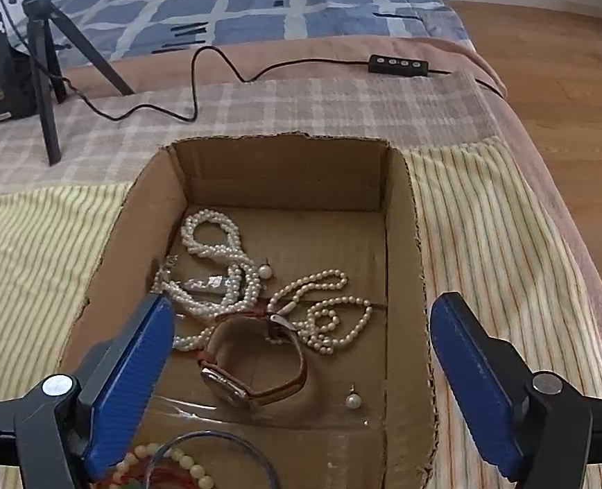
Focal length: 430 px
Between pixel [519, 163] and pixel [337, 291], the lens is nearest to pixel [337, 291].
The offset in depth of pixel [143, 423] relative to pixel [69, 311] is -0.054 m.
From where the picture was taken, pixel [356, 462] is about 0.201 m away.
